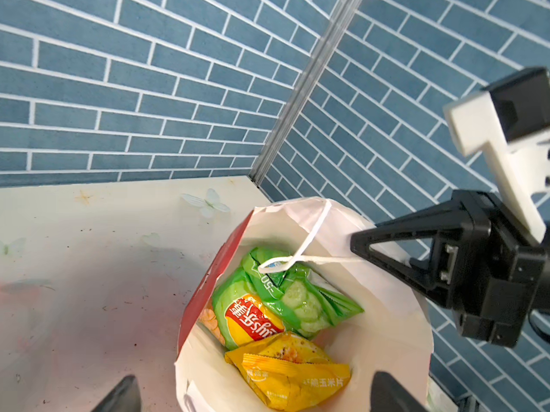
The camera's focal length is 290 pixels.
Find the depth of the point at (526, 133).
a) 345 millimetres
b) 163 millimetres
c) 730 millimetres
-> b
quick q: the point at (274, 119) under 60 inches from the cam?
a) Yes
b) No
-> a
